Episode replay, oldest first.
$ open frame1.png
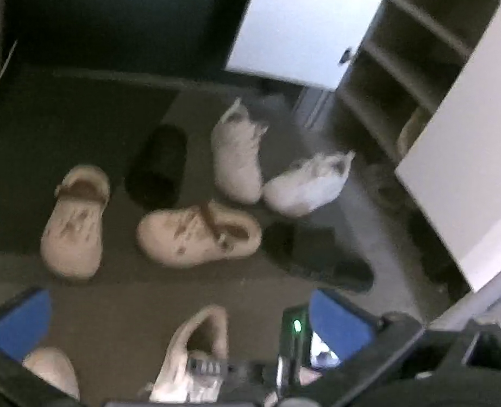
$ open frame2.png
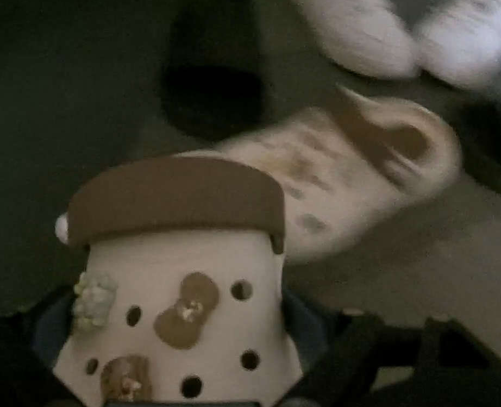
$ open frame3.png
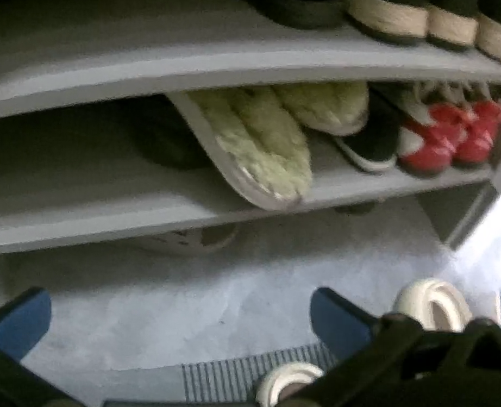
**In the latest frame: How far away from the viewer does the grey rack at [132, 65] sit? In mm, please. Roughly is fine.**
about 273 mm

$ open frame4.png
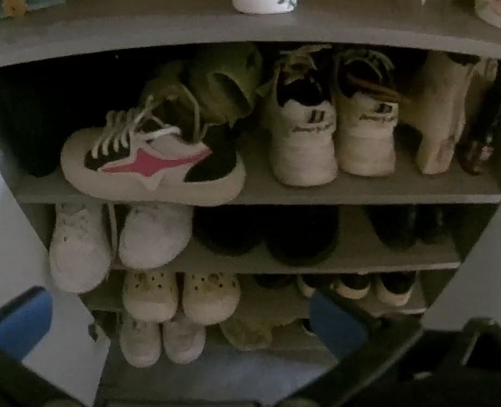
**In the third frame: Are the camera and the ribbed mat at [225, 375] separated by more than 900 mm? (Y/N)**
N

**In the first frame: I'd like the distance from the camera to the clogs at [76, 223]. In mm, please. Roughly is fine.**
about 648 mm

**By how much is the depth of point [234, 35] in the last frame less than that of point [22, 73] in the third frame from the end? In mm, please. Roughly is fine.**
106 mm

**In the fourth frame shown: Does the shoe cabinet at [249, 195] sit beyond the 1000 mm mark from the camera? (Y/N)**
N

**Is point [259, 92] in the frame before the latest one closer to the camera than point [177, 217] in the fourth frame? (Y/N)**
Y

